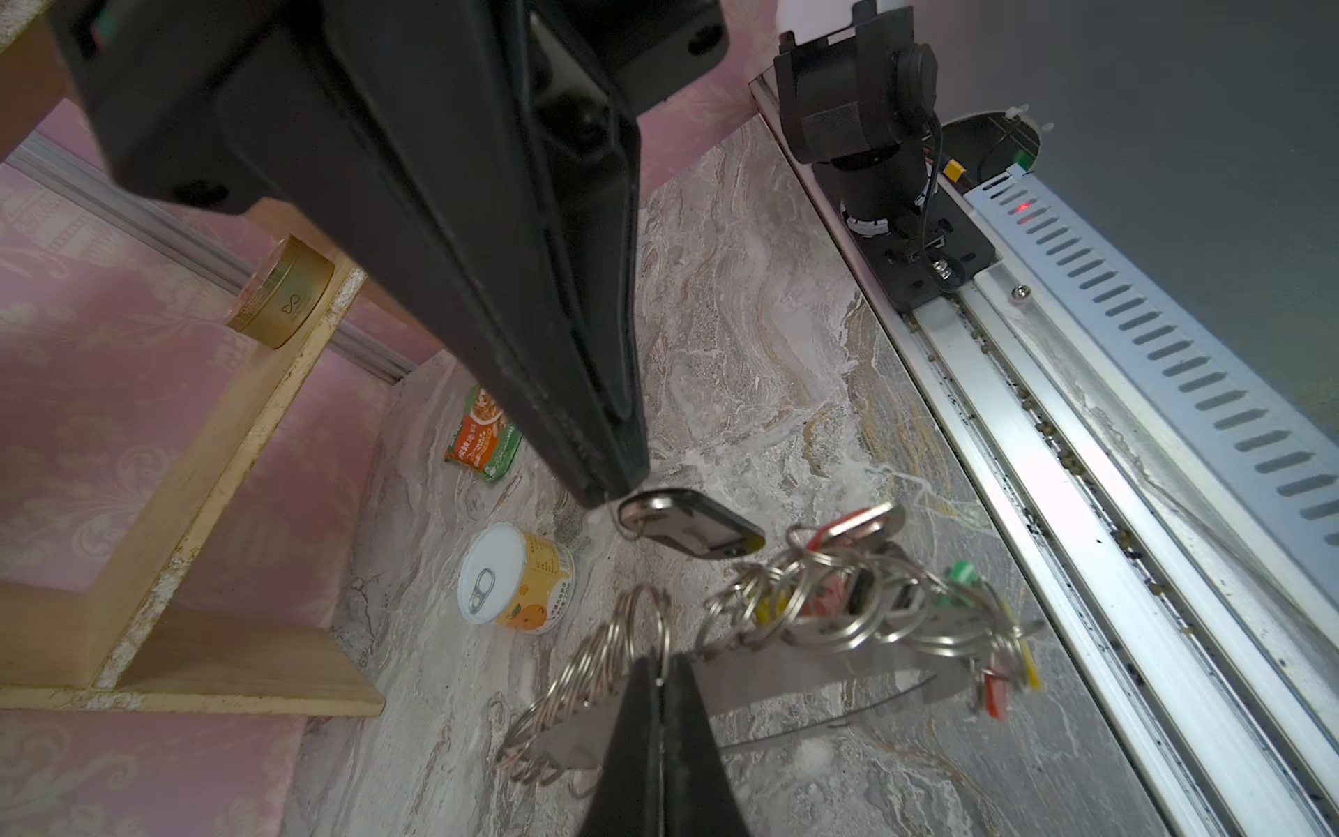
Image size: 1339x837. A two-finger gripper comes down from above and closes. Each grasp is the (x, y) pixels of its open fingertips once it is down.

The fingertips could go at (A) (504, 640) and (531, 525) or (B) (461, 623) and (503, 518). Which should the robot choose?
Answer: A

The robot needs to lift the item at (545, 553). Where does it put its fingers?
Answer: [[499, 639], [537, 524]]

